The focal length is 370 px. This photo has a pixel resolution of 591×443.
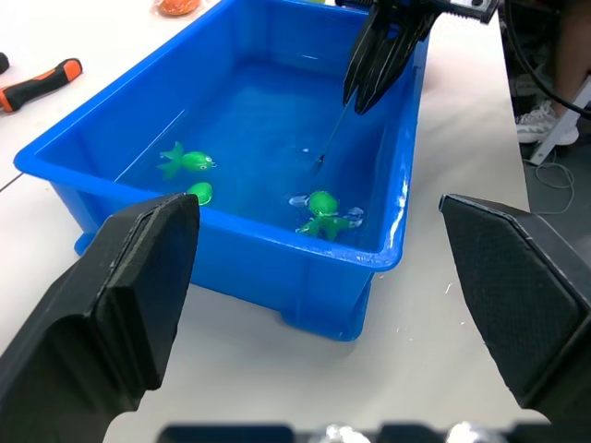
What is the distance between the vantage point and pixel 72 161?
211mm

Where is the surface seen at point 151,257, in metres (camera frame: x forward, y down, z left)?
(0.065, 0.007, 0.025)

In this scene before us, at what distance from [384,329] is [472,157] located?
0.198 m

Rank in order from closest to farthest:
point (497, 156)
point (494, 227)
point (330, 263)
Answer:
point (494, 227) → point (330, 263) → point (497, 156)

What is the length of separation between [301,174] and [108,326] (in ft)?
0.746

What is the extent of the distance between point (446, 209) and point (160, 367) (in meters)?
0.078

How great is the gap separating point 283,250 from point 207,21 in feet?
0.740

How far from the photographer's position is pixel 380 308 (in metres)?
0.228

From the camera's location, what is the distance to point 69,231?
24.4 centimetres

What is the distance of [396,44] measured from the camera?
23.5cm

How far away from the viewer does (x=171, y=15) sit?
487 millimetres

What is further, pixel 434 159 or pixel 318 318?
pixel 434 159

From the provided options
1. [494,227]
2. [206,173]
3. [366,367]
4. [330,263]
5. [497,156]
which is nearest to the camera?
[494,227]

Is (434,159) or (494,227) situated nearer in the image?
(494,227)

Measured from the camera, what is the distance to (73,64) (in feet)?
1.207

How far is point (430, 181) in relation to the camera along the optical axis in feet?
0.979

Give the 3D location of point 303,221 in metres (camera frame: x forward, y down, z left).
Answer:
(0.248, 0.001, -0.007)

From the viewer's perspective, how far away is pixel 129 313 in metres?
0.060

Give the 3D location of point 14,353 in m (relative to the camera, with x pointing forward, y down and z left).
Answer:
(0.051, 0.019, 0.039)

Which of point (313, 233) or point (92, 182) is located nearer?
point (92, 182)

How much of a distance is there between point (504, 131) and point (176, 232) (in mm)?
385

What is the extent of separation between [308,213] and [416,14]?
5.80 inches

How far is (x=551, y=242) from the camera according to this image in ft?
0.212
